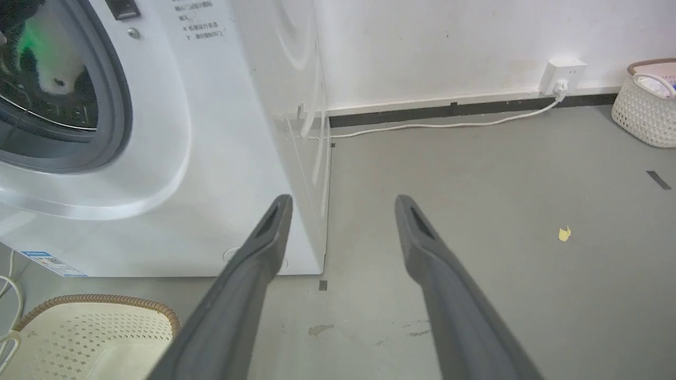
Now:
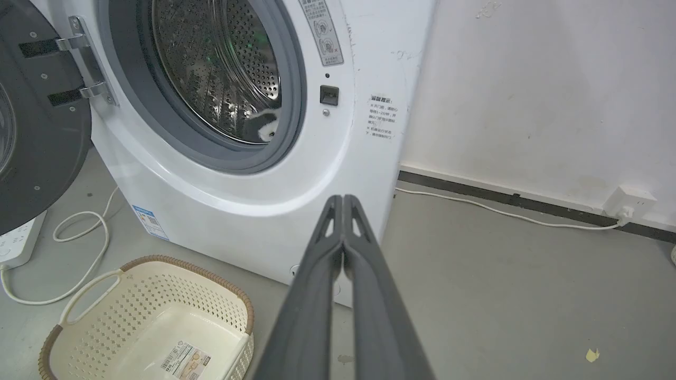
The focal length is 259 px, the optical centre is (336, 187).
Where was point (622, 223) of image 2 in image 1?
[560, 98]
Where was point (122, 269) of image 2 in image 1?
[15, 329]
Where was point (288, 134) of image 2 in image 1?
[110, 88]
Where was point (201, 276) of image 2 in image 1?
[112, 303]
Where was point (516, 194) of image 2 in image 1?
[454, 103]
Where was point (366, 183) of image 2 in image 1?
[232, 116]
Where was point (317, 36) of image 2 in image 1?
out of view
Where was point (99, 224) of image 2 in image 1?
[7, 286]
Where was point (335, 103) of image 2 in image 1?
[135, 13]
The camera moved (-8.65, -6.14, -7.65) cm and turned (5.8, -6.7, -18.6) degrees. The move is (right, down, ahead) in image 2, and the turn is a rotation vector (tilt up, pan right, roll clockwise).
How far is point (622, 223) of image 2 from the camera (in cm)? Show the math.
Match in image 1: (560, 98)
Lens distortion: too large to triangulate
Depth ≈ 73.5 cm
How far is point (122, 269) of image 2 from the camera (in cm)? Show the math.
Match in image 1: (15, 329)
Lens distortion: too large to triangulate
Depth ≈ 47.7 cm
